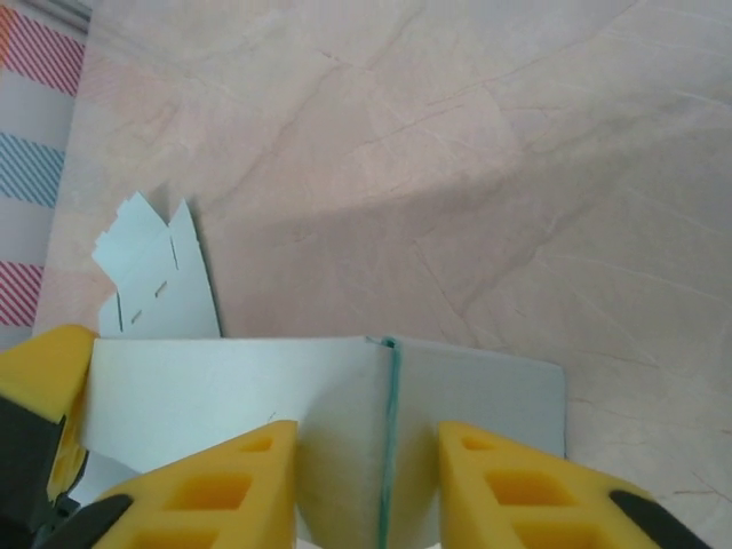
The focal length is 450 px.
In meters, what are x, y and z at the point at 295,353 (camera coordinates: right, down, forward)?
(-0.014, 0.017, 0.097)

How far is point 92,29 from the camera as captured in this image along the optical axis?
62.4 cm

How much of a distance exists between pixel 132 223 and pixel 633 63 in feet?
1.23

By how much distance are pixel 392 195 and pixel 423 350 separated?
0.14 metres

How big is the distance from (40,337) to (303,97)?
195 millimetres

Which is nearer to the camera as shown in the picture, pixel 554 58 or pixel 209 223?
pixel 554 58

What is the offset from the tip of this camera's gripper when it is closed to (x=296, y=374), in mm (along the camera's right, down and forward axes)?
(-15, -14, 3)

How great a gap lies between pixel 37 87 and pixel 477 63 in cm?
70.2

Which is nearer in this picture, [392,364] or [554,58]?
[392,364]

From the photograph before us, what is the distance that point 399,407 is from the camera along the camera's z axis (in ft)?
0.27

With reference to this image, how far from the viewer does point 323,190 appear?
25.6cm

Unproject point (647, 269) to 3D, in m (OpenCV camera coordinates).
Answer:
(0.094, -0.002, 0.146)

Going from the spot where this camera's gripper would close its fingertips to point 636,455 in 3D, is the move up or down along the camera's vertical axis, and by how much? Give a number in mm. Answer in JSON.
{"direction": "down", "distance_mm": 22}

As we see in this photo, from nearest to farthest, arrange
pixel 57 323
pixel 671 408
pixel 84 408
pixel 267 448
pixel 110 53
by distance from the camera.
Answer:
1. pixel 267 448
2. pixel 671 408
3. pixel 84 408
4. pixel 57 323
5. pixel 110 53

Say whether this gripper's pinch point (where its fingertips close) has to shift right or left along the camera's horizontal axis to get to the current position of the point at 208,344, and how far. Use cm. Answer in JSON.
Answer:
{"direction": "left", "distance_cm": 4.3}

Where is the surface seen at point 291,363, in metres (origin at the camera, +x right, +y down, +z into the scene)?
(-0.015, 0.019, 0.098)

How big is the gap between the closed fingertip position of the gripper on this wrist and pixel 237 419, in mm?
35

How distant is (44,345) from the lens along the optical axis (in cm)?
17.0

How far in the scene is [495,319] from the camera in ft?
0.58

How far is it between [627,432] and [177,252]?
32.1 centimetres

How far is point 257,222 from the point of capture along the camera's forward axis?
0.29 m

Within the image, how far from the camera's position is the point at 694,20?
0.15 meters

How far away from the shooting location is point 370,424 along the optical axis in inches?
3.18

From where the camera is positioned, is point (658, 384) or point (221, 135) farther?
point (221, 135)

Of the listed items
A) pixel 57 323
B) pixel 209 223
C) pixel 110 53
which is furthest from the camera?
pixel 110 53

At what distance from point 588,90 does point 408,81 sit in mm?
90

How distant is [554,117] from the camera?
17.5cm
